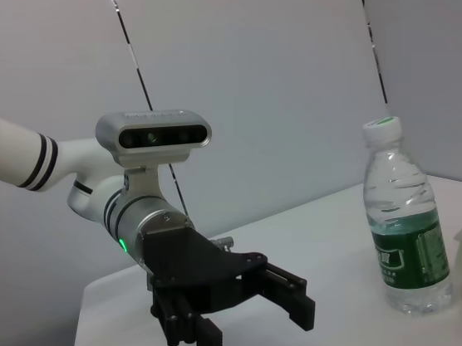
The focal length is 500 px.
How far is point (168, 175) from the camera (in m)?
0.864
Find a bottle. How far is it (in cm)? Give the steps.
Position in the image: (405, 231)
Endpoints: (382, 120), (423, 313)
Size in the image = √((423 − 382)² + (313 − 120)²) = 197 px
Real size ≈ 17.9 cm
Distance from the camera = focal length × real size ÷ size in the image = 500 × 17.9 ÷ 197 = 45.4 cm
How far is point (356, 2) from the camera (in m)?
0.868
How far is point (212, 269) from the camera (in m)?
0.361
